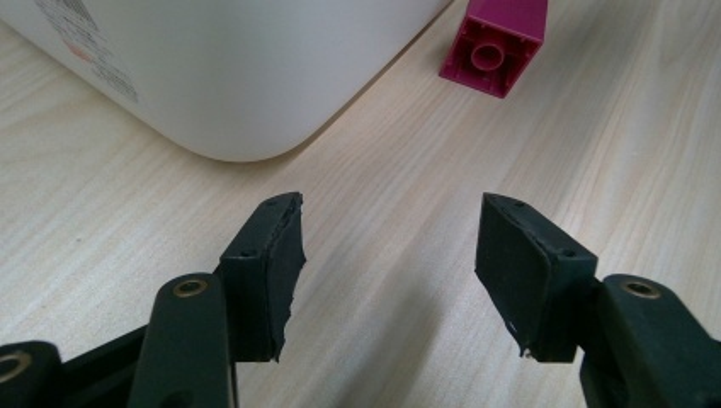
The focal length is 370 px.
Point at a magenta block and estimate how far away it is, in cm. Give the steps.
Location: (499, 38)
Edge pixels: (462, 24), (533, 55)
Apparent size = sqrt((533 - 462)**2 + (55 - 24)**2) = 77 px
Physical size ~ 3.1 cm
Distance from the camera = focal length * physical size / apparent size = 370 * 3.1 / 77 = 14.9 cm
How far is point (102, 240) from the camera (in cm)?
11.5
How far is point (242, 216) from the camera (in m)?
0.125
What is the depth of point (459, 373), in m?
0.112
